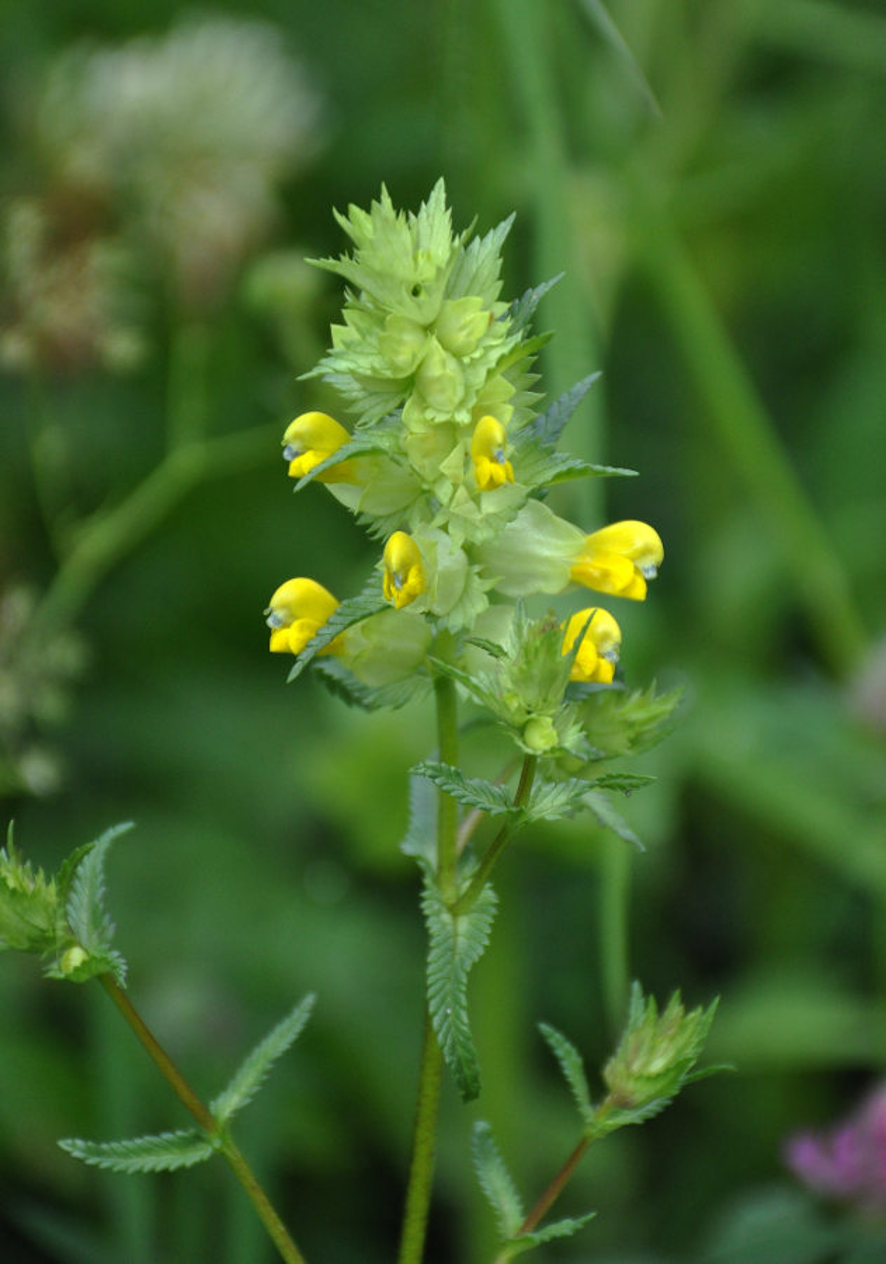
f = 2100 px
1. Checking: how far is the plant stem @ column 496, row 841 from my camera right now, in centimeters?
21.8
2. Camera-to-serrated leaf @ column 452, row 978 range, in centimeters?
21.3
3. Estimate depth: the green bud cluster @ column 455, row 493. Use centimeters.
21.5
